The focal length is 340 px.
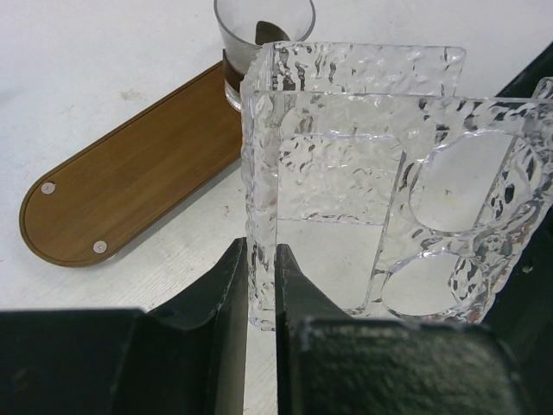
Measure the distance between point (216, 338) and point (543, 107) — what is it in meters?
0.10

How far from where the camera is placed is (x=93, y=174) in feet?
1.06

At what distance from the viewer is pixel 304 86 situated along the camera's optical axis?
6.41 inches

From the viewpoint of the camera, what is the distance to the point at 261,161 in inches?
4.01

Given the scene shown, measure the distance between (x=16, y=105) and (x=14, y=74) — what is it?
40 millimetres

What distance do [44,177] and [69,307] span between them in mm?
123

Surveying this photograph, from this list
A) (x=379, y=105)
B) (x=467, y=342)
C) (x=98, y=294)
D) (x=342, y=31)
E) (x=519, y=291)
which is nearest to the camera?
(x=467, y=342)

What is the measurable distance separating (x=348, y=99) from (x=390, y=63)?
72 mm

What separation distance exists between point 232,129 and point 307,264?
0.531 ft

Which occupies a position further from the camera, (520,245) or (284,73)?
(284,73)

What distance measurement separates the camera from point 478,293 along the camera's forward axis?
0.13 metres

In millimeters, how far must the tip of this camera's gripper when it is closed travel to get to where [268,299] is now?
26

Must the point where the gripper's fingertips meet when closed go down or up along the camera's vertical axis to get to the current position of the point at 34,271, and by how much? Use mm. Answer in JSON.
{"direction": "down", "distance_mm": 40}

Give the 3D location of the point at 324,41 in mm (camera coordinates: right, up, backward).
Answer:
(66, 225, -446)

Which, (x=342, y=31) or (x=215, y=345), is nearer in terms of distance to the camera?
(x=215, y=345)

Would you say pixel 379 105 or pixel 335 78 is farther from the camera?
pixel 335 78

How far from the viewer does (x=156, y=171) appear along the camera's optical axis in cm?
33.4

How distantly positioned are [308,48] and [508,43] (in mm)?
513

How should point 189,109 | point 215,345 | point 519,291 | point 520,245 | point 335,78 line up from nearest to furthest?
point 215,345 → point 520,245 → point 335,78 → point 189,109 → point 519,291

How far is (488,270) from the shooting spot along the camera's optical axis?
12.3 cm

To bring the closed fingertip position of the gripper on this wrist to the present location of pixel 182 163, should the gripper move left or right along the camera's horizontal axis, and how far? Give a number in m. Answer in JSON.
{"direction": "left", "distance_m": 0.087}

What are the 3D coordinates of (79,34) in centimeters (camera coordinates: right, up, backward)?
(-23.1, 20.9, -39.6)

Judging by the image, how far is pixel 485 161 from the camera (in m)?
0.43

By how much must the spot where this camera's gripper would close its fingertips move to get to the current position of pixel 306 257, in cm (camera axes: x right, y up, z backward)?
(3.8, -3.1, -20.9)

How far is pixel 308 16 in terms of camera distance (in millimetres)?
283

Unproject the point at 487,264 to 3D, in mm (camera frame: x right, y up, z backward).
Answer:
(77, -19, -122)

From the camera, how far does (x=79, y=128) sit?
1.190 ft
